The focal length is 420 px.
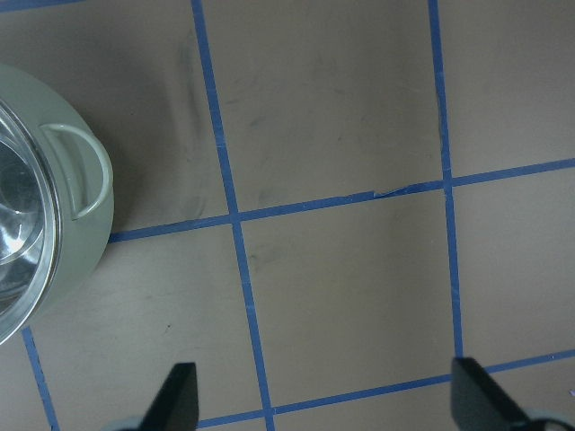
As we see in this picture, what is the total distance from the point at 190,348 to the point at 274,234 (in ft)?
0.53

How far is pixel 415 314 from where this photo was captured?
0.48m

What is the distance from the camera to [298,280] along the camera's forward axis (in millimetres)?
462

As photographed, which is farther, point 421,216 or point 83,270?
point 421,216

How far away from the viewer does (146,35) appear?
15.86 inches

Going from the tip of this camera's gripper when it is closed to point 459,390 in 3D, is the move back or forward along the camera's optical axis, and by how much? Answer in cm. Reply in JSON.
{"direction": "back", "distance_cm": 2.1}

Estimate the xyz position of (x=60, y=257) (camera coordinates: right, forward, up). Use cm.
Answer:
(-17.3, 30.8, -3.3)

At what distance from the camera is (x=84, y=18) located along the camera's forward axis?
15.57 inches

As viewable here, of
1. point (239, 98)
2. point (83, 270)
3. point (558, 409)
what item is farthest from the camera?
point (558, 409)

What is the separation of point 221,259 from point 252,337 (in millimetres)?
97

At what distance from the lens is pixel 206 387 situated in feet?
1.56

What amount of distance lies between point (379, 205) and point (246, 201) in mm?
144

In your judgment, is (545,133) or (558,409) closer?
(545,133)

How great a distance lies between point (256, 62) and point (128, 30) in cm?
12.7

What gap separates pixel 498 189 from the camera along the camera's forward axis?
18.17 inches

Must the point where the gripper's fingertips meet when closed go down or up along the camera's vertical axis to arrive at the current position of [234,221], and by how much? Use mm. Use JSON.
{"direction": "up", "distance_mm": 51}

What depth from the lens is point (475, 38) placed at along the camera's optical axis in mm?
430

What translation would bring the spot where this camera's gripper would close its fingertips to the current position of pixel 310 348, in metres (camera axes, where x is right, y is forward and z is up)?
(0.009, 0.319, -0.097)

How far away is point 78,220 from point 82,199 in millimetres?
16

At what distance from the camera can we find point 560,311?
0.50 meters

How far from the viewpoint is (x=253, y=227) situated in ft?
1.47

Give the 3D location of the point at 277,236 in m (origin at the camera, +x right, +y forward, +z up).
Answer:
(-0.017, 0.451, -0.026)

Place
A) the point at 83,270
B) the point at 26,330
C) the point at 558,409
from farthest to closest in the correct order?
the point at 558,409 > the point at 26,330 > the point at 83,270

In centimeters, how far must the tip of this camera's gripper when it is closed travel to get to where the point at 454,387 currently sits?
4.8

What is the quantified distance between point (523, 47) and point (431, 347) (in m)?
0.35

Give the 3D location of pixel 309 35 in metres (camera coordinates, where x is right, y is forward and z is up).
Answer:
(0.016, 0.415, 0.178)

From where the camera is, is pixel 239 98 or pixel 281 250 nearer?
pixel 239 98
